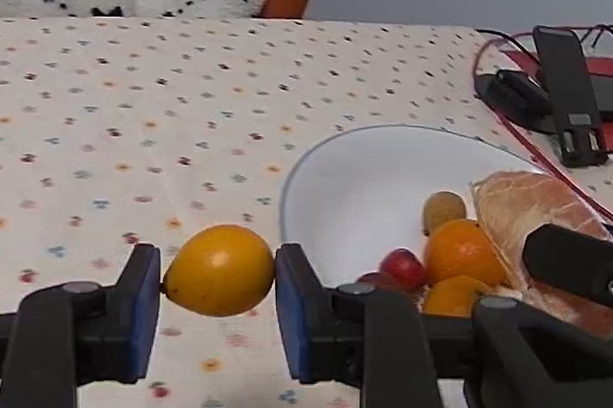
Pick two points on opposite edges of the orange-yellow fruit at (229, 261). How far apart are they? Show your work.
True size: about 2.4 cm
Edge pixels: (198, 312), (249, 230)
Size in the image = sqrt((249 - 198)^2 + (312 - 230)^2) = 97 px
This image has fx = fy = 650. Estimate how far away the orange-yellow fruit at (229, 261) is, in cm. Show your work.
Depth = focal length * true size / size in the image = 650 * 2.4 / 97 = 16.1 cm
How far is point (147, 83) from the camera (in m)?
0.441
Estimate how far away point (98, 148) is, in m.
0.371
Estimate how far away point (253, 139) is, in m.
0.409
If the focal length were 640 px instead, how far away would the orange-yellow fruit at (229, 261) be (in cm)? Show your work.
Depth = focal length * true size / size in the image = 640 * 2.4 / 97 = 15.8 cm
